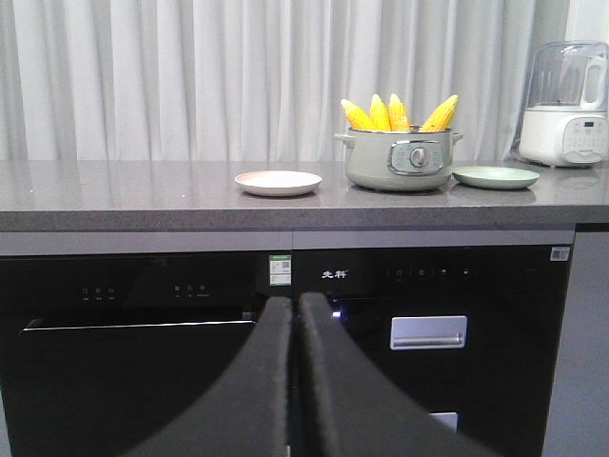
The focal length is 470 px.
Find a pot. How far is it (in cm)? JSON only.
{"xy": [385, 161], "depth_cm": 99.9}
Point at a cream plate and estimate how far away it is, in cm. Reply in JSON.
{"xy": [276, 188], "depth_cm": 96.4}
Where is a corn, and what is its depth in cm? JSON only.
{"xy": [360, 121], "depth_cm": 108.5}
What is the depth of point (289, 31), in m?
1.41
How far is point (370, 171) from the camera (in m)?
1.02
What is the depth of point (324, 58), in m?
1.44
